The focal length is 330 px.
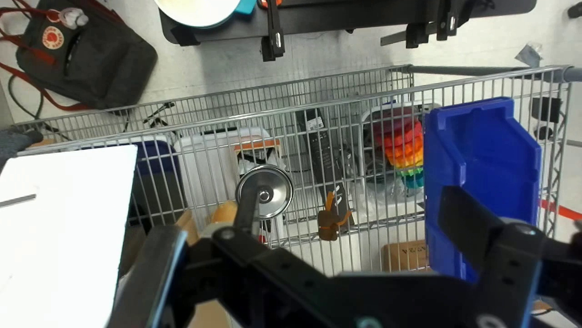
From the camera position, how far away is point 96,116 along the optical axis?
1.188m

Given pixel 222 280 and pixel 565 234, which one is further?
pixel 565 234

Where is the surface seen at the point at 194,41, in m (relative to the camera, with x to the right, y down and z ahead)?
(-0.148, -0.188, 0.505)

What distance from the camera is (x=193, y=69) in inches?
47.96

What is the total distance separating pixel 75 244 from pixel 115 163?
0.452 feet

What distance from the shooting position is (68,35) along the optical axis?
102.1cm

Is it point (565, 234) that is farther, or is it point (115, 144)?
point (565, 234)

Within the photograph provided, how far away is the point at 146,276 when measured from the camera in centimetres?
9.6

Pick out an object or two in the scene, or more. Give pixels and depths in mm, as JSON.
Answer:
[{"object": "bear", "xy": [327, 224], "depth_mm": 671}, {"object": "long blue bin", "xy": [489, 154], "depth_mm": 633}]

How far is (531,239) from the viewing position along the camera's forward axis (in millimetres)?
110

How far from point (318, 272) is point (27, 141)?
0.688m

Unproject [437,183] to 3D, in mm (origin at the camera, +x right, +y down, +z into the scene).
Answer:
(259, 32, 595)

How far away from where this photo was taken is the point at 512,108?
0.581m

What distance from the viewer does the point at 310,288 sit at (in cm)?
8.3

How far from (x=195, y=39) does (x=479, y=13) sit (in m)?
0.466

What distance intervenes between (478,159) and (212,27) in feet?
1.790

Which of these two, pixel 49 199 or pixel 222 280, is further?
pixel 49 199

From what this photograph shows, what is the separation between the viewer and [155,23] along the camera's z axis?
3.796ft
